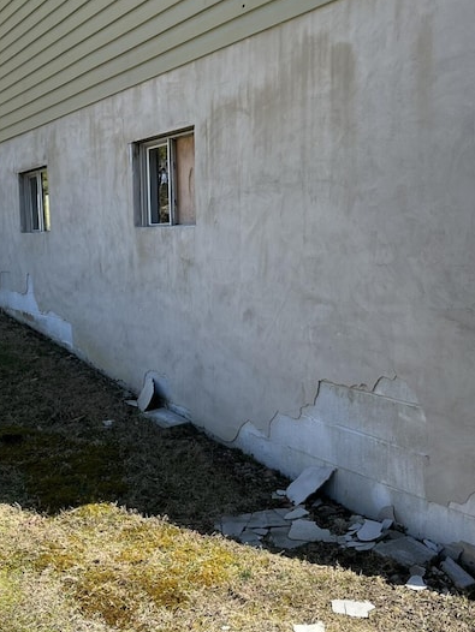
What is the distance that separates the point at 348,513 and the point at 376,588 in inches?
32.8

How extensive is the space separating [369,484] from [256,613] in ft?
3.92

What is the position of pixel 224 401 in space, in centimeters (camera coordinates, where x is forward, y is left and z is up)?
(543, 11, -70)

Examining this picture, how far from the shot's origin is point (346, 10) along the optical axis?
3945 millimetres

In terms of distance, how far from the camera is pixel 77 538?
13.0ft

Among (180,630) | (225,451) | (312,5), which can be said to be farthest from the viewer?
(225,451)

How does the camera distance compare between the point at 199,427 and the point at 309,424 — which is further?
the point at 199,427

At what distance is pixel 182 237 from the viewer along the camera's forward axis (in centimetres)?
584

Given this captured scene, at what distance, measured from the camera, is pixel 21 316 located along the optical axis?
9677mm

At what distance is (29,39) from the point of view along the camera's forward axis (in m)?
8.73

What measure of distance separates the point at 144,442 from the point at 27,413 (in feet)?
4.89

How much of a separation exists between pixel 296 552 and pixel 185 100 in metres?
3.71

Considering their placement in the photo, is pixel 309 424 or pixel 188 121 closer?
pixel 309 424

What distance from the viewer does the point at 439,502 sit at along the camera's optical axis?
3527 millimetres

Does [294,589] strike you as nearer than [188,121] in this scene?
Yes

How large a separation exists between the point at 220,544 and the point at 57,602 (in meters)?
0.99

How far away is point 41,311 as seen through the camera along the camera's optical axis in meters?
9.04

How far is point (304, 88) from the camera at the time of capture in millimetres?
4297

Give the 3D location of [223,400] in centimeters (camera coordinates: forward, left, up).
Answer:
(544, 12, -69)

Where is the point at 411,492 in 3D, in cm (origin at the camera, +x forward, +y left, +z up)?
(370, -97, -98)

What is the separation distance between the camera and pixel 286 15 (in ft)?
14.5

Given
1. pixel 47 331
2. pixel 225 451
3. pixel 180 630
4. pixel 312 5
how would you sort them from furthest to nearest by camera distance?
pixel 47 331, pixel 225 451, pixel 312 5, pixel 180 630

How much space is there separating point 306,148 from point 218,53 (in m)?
1.38
